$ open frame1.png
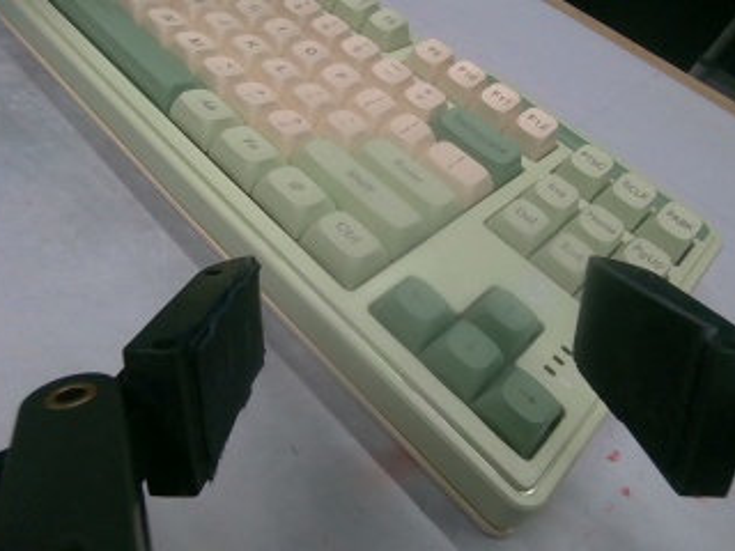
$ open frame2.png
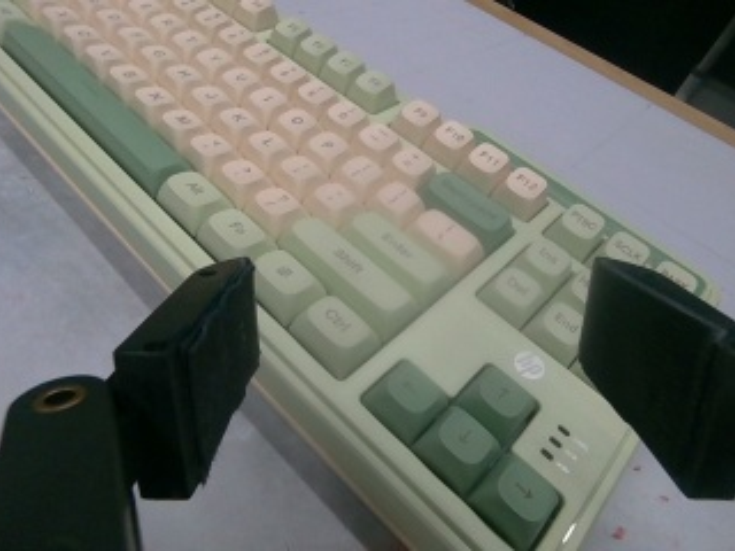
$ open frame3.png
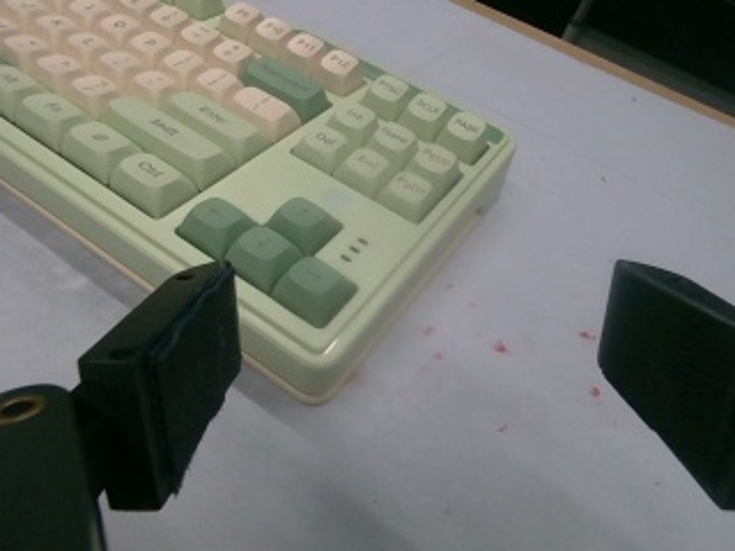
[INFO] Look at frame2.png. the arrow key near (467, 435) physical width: 16mm
